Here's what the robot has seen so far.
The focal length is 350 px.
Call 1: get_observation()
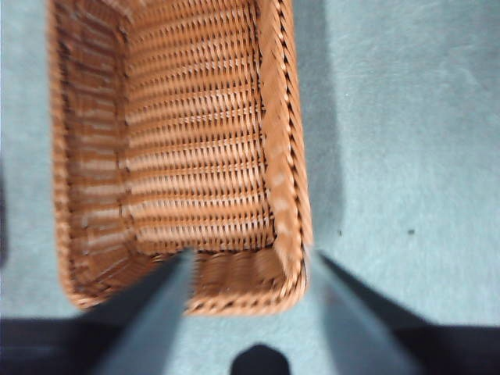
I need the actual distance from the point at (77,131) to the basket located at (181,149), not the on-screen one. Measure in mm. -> About 82 millimetres.
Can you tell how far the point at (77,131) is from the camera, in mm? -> About 286 millimetres.
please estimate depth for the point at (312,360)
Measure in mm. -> About 288 millimetres.
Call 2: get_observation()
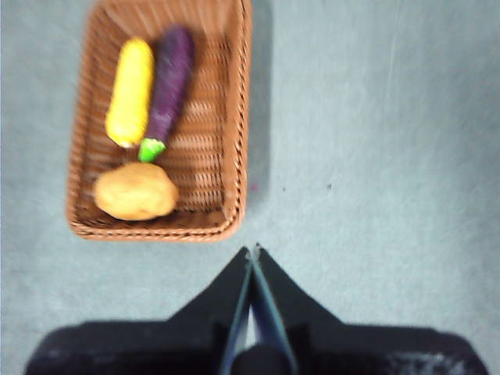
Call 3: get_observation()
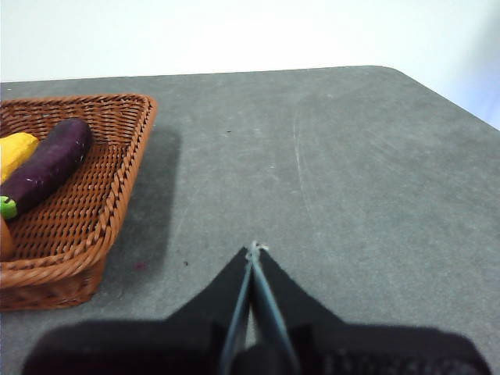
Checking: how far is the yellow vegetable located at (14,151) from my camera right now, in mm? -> About 343 millimetres.
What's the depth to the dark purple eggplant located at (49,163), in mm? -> About 330 millimetres.
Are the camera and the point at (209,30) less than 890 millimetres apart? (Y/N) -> Y.
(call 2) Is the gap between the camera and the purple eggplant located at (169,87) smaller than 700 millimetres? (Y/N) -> Y.
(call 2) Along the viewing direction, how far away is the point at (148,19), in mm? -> About 425 millimetres.
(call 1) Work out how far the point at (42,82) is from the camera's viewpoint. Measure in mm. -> About 350 millimetres.
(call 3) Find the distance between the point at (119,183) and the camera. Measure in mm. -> About 271 millimetres.
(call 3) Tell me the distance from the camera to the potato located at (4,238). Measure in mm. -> About 247 millimetres.
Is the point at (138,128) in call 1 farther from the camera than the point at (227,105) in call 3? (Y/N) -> N.
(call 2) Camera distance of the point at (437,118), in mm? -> About 406 millimetres.
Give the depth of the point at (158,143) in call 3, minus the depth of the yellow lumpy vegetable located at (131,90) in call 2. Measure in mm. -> 62 millimetres.
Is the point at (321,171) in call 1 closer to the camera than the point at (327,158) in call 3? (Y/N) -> Y.
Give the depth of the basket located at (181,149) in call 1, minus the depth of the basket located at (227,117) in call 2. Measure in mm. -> -112 millimetres.
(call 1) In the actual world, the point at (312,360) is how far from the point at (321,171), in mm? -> About 155 millimetres.
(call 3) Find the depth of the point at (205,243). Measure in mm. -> About 308 millimetres.
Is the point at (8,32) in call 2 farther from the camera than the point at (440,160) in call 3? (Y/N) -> Y.
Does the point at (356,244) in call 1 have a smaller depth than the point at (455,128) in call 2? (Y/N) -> Y.
